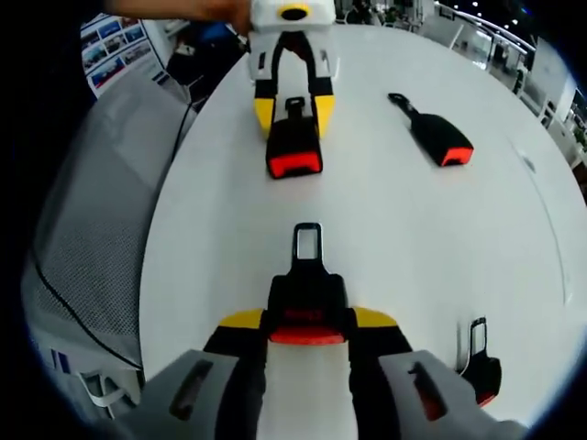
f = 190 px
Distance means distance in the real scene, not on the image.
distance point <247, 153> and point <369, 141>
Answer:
Roughly 13.7 cm.
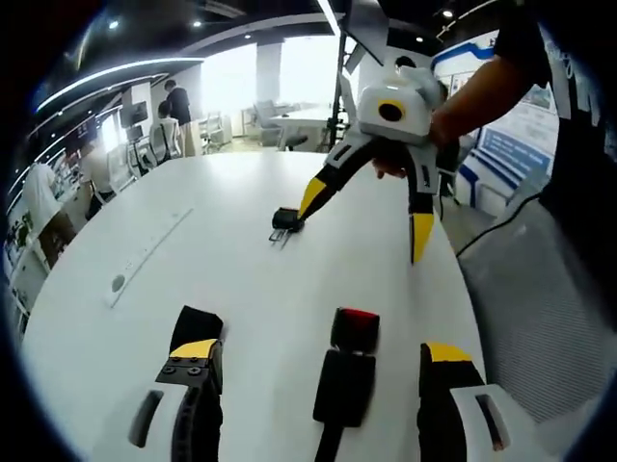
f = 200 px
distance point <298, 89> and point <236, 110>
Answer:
Roughly 143.1 cm.
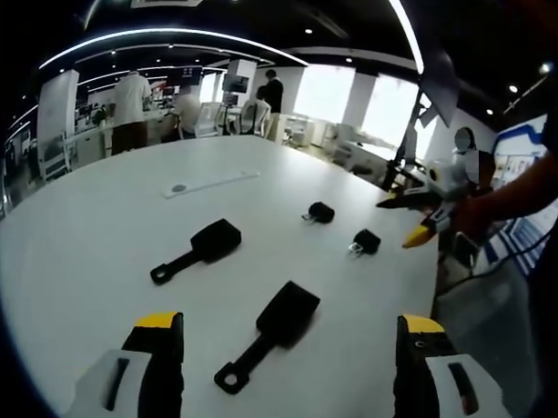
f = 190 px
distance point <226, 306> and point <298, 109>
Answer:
Roughly 542.1 cm.
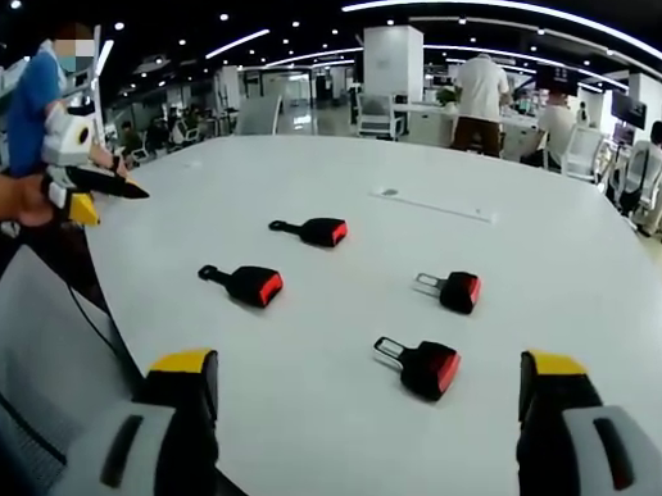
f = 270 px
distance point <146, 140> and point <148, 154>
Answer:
Roughly 86.4 cm.
